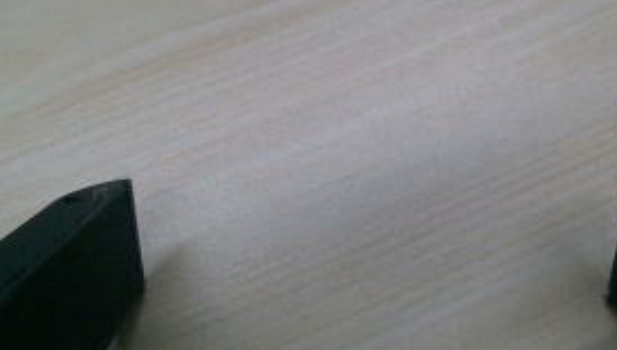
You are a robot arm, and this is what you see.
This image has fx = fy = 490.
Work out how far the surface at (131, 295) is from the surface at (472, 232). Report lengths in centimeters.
About 7.1 centimeters.
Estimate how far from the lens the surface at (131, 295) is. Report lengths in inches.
I'd say 3.6 inches.
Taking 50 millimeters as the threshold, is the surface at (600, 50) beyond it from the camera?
Yes
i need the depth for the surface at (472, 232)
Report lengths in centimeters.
That's 10.6 centimeters.
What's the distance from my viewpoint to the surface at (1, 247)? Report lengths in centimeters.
Its depth is about 6.8 centimeters.
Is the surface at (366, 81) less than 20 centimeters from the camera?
Yes
